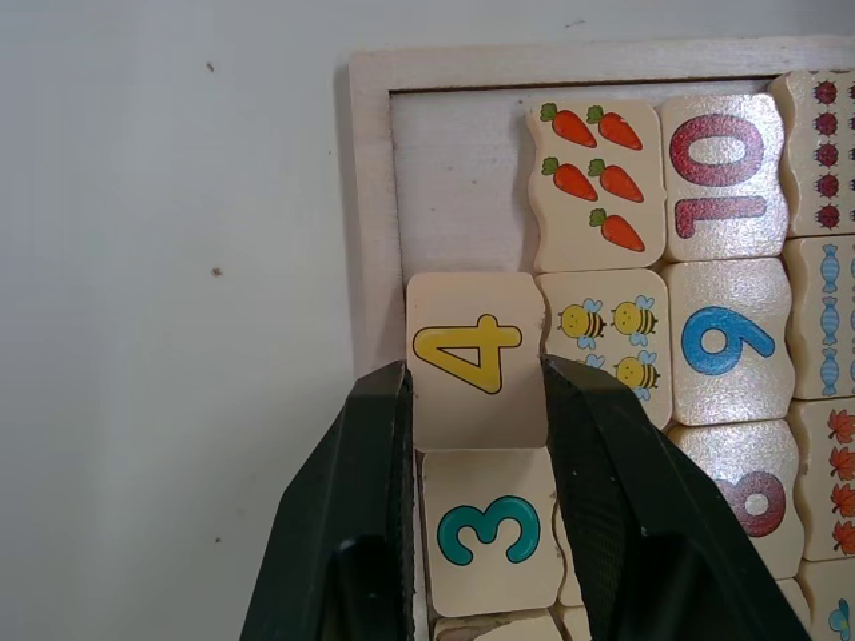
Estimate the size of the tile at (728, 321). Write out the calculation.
True span ≈ 3.4 cm
Edges: (724, 262), (737, 421)
Span in the image = √((737 - 724)² + (421 - 262)²) = 160 px
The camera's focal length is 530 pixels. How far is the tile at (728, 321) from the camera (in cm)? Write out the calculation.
Distance from the camera = focal length · true span / span in the image = 530 · 3.4 / 160 = 11.3 cm
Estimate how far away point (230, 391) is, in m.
0.11
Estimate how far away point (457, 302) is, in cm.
10.2
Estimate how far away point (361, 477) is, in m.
0.07
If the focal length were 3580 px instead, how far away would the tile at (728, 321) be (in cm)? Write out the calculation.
Distance from the camera = focal length · true span / span in the image = 3580 · 3.4 / 160 = 76.1 cm
